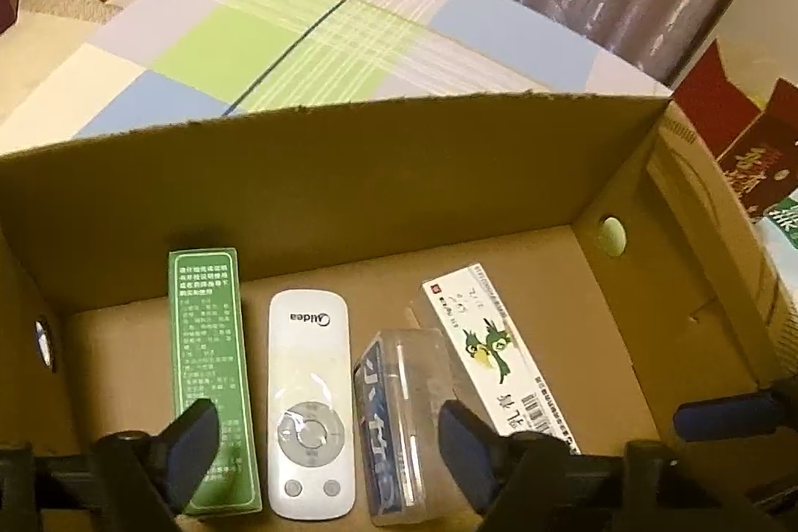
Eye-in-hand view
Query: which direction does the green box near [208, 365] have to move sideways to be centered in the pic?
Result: right
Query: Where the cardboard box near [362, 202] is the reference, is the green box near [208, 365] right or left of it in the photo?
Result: left
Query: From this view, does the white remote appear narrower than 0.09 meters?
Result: yes
